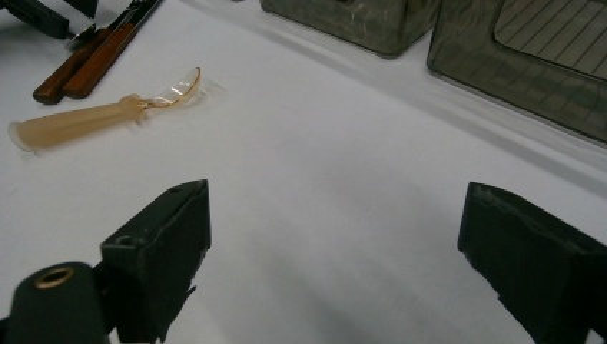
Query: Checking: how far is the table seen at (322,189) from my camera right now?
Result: approx. 16.1 cm
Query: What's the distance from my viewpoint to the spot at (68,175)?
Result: approx. 19.4 cm
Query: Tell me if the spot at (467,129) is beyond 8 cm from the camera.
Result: yes
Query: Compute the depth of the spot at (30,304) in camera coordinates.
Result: approx. 5.0 cm
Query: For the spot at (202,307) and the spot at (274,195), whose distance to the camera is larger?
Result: the spot at (274,195)
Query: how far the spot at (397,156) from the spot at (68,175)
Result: approx. 20.0 cm
